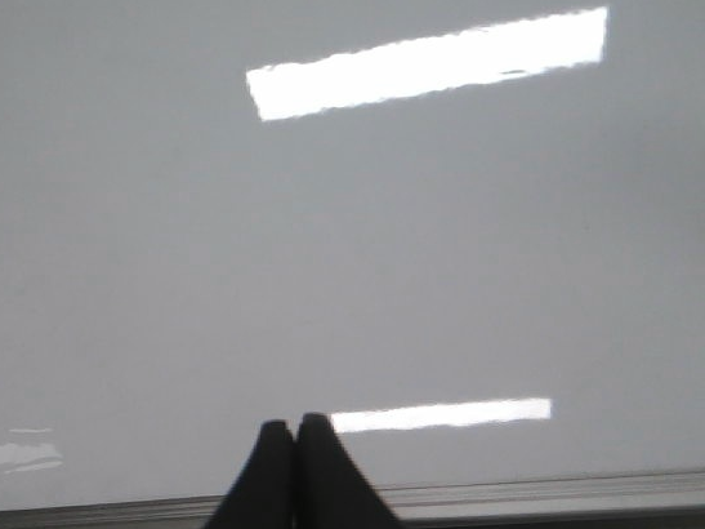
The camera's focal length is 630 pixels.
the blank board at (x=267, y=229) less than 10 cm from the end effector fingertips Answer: No
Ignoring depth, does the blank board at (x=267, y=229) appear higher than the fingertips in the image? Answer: Yes
